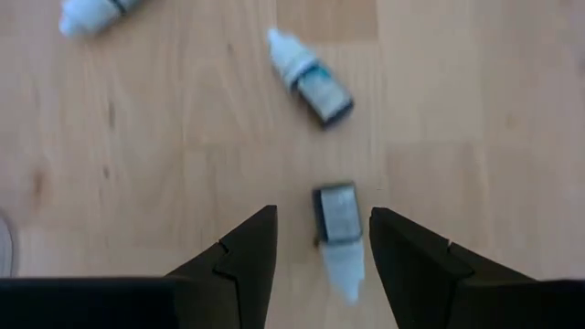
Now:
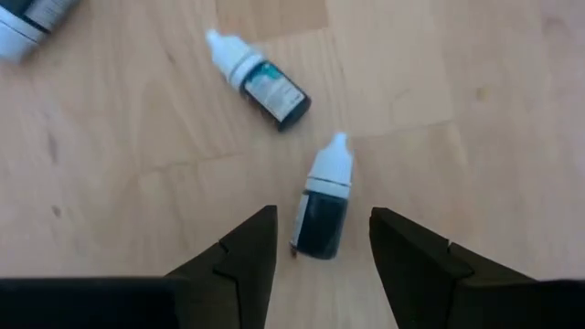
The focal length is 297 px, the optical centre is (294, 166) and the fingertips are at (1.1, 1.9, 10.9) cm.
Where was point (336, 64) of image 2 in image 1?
[380, 76]
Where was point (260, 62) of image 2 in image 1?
[314, 64]
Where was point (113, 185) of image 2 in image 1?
[161, 156]
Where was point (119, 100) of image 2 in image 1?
[177, 82]
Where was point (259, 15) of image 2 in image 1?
[315, 22]
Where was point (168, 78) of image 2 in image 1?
[225, 66]
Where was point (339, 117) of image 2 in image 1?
[376, 123]
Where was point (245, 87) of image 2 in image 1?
[298, 85]
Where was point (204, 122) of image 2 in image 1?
[252, 110]
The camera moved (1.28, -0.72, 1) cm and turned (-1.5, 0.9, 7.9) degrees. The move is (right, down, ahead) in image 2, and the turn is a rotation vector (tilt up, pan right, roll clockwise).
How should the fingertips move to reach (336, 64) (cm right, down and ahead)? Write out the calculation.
Match in image 1: (380, 76)
Lens distortion: small
Without the rotation = (380, 76) rotated by (1.5, -0.9, -7.9) degrees = (362, 57)
Parallax in x = 362 − 336 = 26 px
Pixels from centre = 362 − 294 = 68 px
Depth = (focal length × move right − pixels from centre × move ahead) ÷ parallax = (297 × 1.28 − 68 × 1) ÷ 26 = (380.16 − 68) ÷ 26 = 312.16 ÷ 26 = 12.0 cm
Right of the camera = (x − centre x) × depth ÷ focal length = (336 − 294) × 12.0 ÷ 297 = 1.7 cm
Down from the camera = (y − centre y) × depth ÷ focal length = (64 − 166) × 12.0 ÷ 297 = -4.1 cm
From the fingertips = (right, down, depth) − fingertips = (1.7, -4.1, 12.0) − (1.1, 1.9, 10.9) = (0.6, -6.0, 1.1) cm
Between the fingers? no
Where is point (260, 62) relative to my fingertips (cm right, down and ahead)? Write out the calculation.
Match in image 1: (314, 64)
Lens distortion: small
Without the rotation = (314, 64) rotated by (1.5, -0.9, -7.9) degrees = (295, 54)
Parallax in x = 295 − 260 = 35 px
Pixels from centre = 295 − 294 = 1 px
Depth = (focal length × move right − pixels from centre × move ahead) ÷ parallax = (297 × 1.28 − 1 × 1) ÷ 35 = (380.16 − 1) ÷ 35 = 379.16 ÷ 35 = 10.8 cm
Right of the camera = (x − centre x) × depth ÷ focal length = (260 − 294) × 10.8 ÷ 297 = -1.2 cm
Down from the camera = (y − centre y) × depth ÷ focal length = (62 − 166) × 10.8 ÷ 297 = -3.8 cm
From the fingertips = (right, down, depth) − fingertips = (-1.2, -3.8, 10.8) − (1.1, 1.9, 10.9) = (-2.3, -5.7, -0.1) cm
Between the fingers? no
